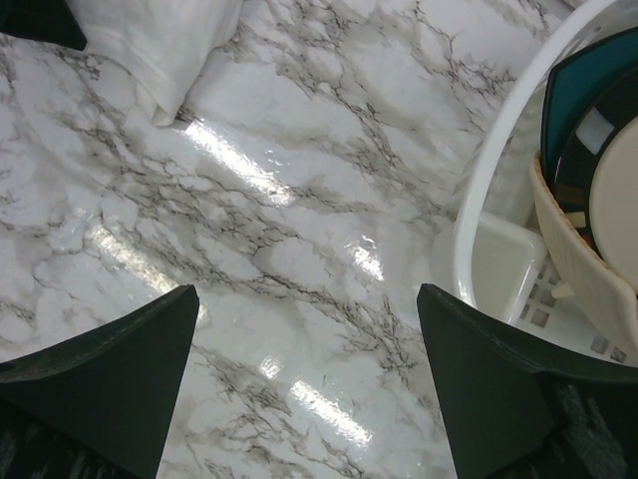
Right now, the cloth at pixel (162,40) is 319 millimeters from the gripper tips.
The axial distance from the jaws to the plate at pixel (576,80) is 179 millimeters.
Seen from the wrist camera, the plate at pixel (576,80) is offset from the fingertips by 186 millimeters right.
